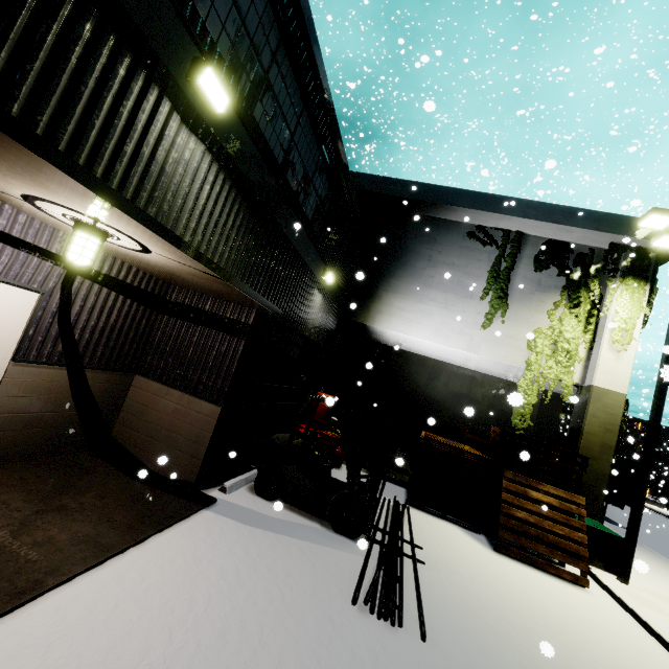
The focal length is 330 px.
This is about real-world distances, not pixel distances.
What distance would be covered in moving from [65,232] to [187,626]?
199 inches

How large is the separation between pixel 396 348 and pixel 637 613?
24.6 ft

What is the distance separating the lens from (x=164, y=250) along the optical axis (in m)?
3.68

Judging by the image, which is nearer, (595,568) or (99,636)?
(99,636)

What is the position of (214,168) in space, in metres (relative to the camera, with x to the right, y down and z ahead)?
(-1.53, -2.12, 4.27)

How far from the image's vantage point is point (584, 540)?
786cm

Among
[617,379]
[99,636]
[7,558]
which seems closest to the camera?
[99,636]

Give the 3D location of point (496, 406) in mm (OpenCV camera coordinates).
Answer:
(7419, 3290, 15367)

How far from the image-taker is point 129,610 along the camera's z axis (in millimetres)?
3176

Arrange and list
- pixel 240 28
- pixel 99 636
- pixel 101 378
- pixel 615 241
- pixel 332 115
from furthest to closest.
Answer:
pixel 615 241, pixel 332 115, pixel 101 378, pixel 240 28, pixel 99 636

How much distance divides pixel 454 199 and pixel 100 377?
40.1 ft

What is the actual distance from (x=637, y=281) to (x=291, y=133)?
12.0 meters

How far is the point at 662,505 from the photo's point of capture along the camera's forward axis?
138ft

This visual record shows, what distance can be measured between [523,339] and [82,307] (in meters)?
12.6

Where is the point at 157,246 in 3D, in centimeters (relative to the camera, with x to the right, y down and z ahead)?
(-190, -95, 359)

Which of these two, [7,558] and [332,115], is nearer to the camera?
[7,558]

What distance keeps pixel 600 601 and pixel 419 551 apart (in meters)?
4.18

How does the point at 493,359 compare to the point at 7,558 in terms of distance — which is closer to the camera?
the point at 7,558

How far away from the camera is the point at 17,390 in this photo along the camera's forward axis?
15.3ft

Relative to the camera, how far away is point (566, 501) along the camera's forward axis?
28.0 ft

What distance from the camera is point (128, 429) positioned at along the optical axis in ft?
21.0

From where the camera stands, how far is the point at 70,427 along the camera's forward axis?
5.60 meters

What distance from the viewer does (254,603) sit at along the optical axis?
379 cm
